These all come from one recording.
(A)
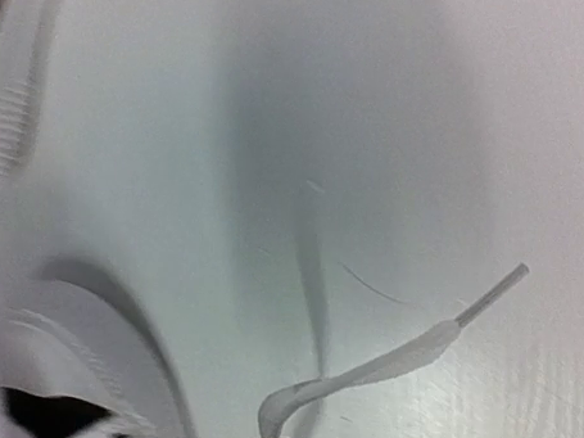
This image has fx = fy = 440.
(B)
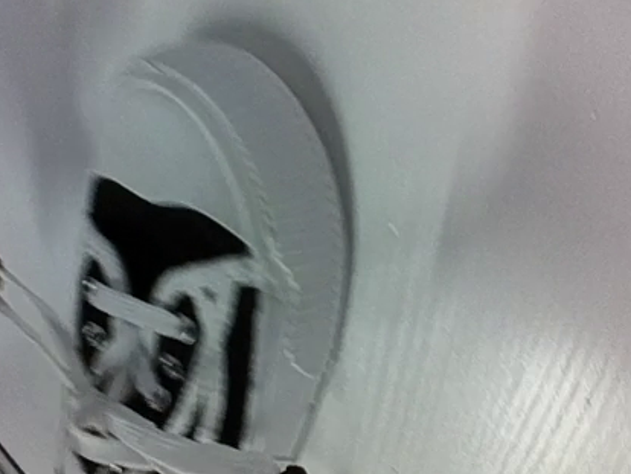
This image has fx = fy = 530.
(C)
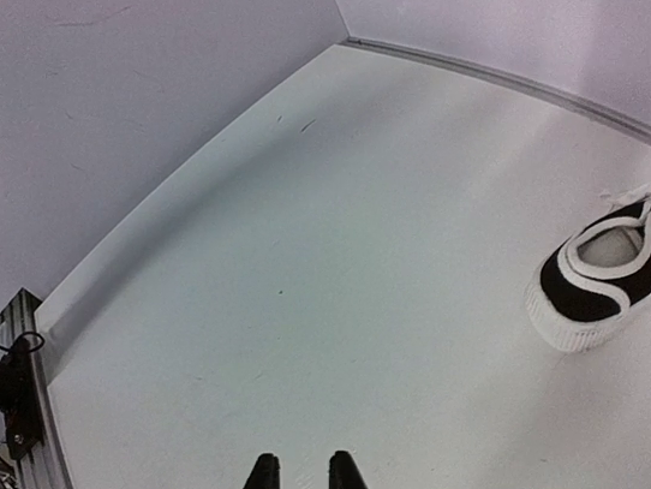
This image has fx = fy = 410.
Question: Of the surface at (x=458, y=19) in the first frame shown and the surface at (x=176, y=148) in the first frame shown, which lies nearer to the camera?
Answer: surface at (x=458, y=19) in the first frame shown

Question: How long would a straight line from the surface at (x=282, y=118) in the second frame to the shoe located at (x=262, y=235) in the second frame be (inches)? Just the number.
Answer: 1.3

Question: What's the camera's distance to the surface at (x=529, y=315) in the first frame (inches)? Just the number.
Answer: 5.9

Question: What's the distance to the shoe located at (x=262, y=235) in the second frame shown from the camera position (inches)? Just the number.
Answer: 5.4

